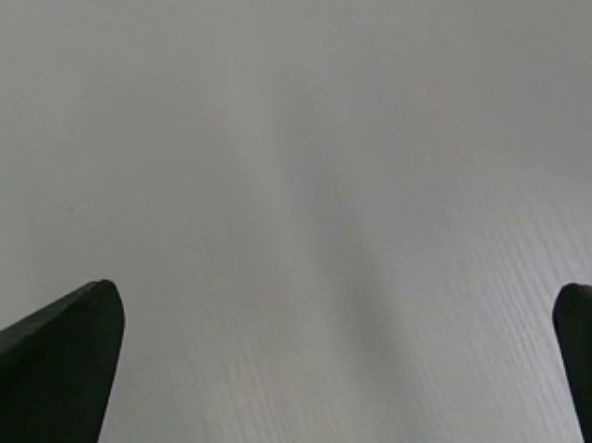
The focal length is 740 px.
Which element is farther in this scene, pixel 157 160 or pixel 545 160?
pixel 157 160

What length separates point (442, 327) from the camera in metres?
0.34

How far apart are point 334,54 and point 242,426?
0.602 feet

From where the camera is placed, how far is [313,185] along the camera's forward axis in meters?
0.36

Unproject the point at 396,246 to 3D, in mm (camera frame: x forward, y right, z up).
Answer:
(349, 48, -12)

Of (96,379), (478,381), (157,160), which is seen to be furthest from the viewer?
(157,160)

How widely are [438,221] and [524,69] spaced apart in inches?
3.33

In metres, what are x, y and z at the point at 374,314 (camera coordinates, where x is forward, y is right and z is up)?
(0.348, 0.037, -0.044)

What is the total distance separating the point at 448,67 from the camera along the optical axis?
35.4 cm

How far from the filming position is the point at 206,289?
0.36 m

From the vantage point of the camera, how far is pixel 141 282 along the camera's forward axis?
36.5 centimetres

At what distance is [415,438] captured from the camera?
340mm

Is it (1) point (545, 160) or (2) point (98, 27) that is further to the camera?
(2) point (98, 27)

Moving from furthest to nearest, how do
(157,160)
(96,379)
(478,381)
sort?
(157,160)
(478,381)
(96,379)

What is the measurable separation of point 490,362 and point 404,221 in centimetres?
7.6

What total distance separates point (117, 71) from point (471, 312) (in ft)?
0.69

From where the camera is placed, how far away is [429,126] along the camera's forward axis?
1.156ft

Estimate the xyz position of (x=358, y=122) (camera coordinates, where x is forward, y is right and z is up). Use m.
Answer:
(0.357, 0.031, 0.048)

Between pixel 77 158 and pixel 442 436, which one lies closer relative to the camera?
pixel 442 436

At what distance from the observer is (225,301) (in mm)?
358

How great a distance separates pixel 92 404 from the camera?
13.4 cm

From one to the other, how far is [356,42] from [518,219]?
0.12 m

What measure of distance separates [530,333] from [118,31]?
0.25 meters
